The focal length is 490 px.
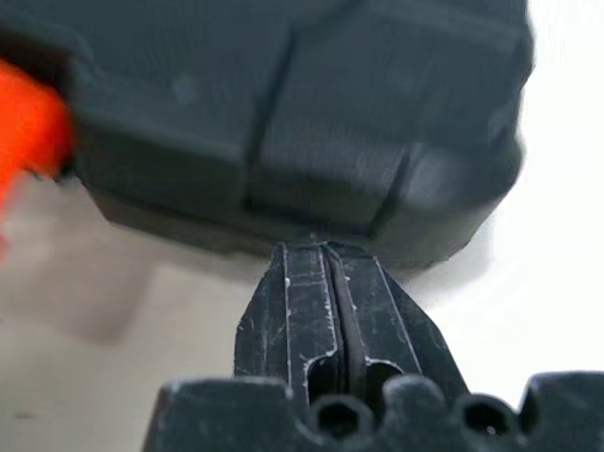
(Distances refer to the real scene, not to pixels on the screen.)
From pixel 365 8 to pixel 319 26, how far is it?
1.5 cm

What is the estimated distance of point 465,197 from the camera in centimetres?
11.0

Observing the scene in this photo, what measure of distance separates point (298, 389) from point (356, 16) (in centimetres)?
9.9

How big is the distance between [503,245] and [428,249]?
5.1 centimetres

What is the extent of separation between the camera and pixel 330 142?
11.0cm

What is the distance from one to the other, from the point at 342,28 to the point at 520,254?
93mm

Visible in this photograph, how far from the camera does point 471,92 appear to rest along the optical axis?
0.390 feet

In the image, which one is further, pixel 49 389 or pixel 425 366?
pixel 49 389

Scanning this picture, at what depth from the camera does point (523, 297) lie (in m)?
0.16

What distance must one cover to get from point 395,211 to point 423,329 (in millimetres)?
42

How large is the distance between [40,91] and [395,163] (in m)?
0.08

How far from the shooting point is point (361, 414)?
0.06 m

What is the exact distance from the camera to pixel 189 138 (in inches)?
4.01

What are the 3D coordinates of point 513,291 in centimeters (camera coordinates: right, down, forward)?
(6.7, 2.1, 15.7)

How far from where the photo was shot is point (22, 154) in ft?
0.33

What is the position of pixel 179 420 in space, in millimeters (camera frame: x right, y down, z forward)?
(-14, 22, 54)

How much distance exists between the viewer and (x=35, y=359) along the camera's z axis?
12.4 cm

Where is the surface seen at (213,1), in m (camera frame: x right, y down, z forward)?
(-0.020, -0.052, 0.115)

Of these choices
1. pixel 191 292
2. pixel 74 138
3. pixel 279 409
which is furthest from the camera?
pixel 191 292

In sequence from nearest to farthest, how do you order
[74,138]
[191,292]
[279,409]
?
[279,409]
[74,138]
[191,292]

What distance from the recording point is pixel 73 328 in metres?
0.13

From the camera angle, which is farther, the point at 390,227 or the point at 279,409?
the point at 390,227

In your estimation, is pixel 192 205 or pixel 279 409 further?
pixel 192 205
